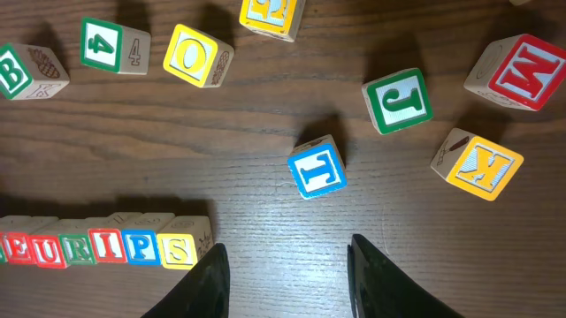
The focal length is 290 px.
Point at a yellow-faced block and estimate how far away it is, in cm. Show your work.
Position in the image: (199, 56)
Edges: (169, 46), (226, 70)
Size in the image = sqrt((226 - 169)**2 + (70 - 46)**2) = 62 px
True size ~ 3.8 cm
Distance = focal length * true size / size in the image = 290 * 3.8 / 62 = 17.8 cm
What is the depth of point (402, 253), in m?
0.214
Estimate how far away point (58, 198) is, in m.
0.260
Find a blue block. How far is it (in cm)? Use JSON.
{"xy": [140, 238], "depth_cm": 21.6}
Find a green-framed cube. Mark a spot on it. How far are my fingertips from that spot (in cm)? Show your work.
Where the fingertips would meet: at (279, 263), depth ~ 9.5 cm
Green-framed cube: at (395, 95), depth ~ 16.0 cm
Forward = object depth - fingertip depth = 16.0 - 9.5 = 6.5 cm
Right of the fingertips ~ 6.5 cm
Down from the fingertips ~ -6.9 cm
Distance = sqrt(forward**2 + right**2 + down**2) = sqrt(6.5**2 + 6.5**2 + (-6.9)**2) = 11.5 cm
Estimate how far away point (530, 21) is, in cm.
16.5
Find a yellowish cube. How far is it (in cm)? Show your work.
Position in the image: (476, 164)
Edges: (464, 189), (486, 140)
Size in the image = sqrt((486 - 464)**2 + (189 - 140)**2) = 54 px
True size ~ 3.0 cm
Distance = focal length * true size / size in the image = 290 * 3.0 / 54 = 16.1 cm
